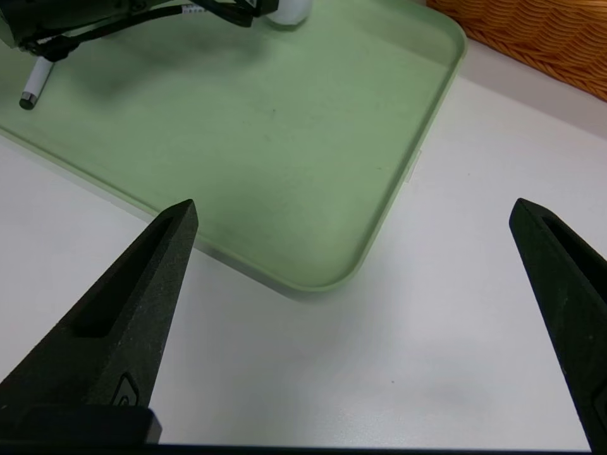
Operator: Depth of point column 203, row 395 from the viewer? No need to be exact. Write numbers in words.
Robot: nine inches
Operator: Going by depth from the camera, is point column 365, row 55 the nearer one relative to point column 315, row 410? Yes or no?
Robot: no
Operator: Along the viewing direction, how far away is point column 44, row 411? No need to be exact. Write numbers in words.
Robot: two inches
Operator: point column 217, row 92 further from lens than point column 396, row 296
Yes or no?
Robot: yes
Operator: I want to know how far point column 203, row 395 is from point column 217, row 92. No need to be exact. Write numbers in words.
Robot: eight inches
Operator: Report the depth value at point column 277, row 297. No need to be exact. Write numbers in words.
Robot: ten inches
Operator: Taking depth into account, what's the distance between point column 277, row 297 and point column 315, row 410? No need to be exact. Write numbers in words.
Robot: three inches
